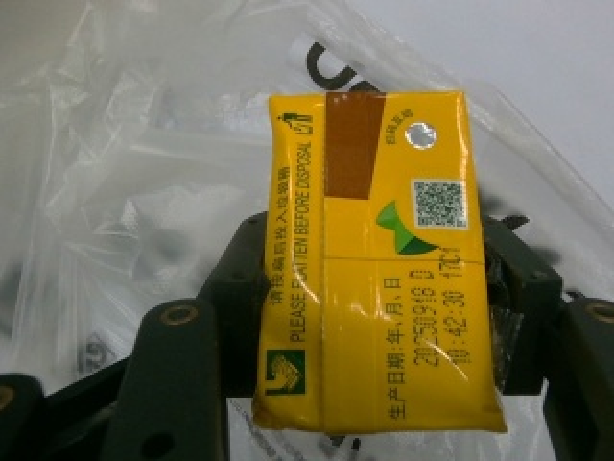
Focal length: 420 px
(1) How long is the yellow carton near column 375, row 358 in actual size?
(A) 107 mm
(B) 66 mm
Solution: B
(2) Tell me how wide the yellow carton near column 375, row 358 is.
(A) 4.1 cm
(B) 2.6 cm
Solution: A
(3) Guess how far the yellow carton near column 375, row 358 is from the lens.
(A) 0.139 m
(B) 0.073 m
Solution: B
